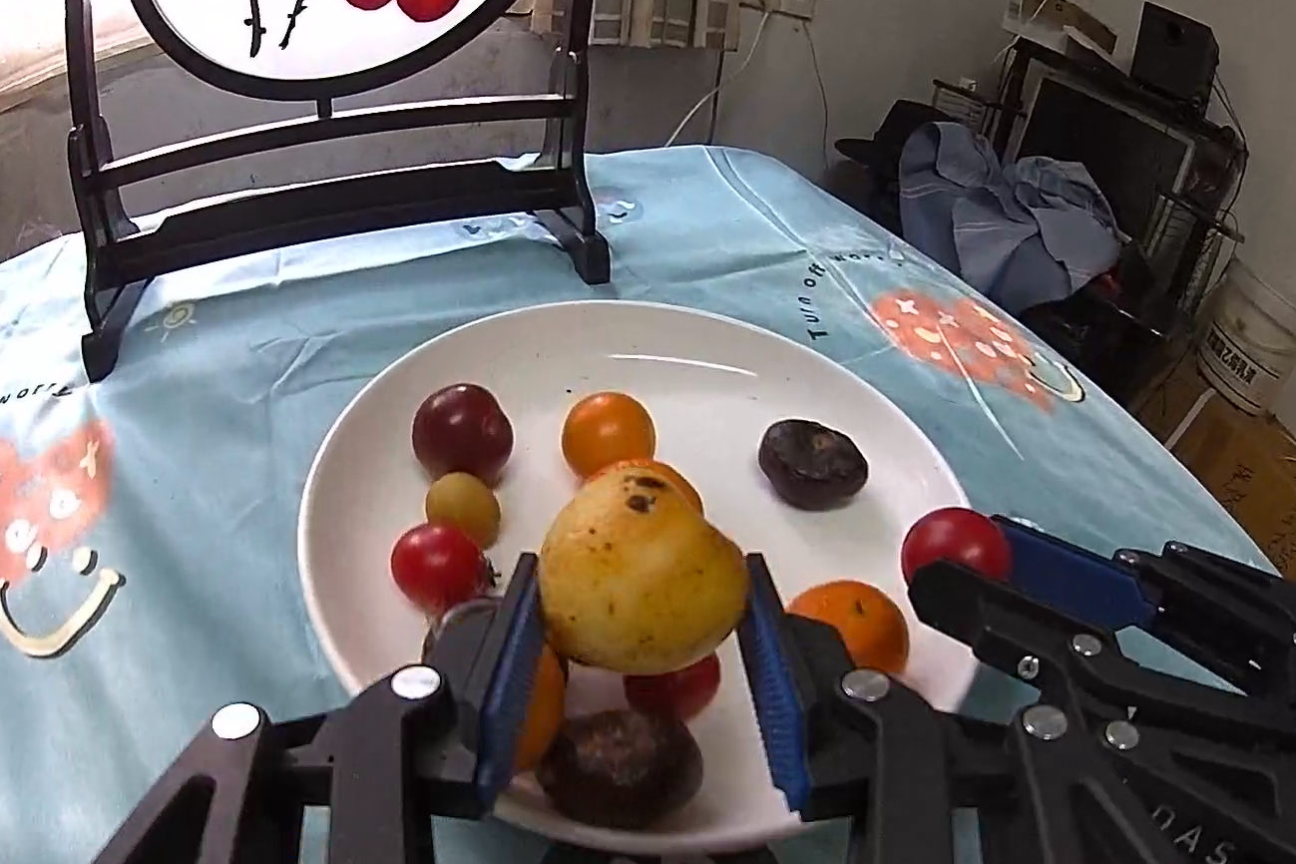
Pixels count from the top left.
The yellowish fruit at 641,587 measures 3.6cm across.
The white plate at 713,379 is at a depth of 30.7cm.
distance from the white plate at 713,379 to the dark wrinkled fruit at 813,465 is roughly 8.0cm
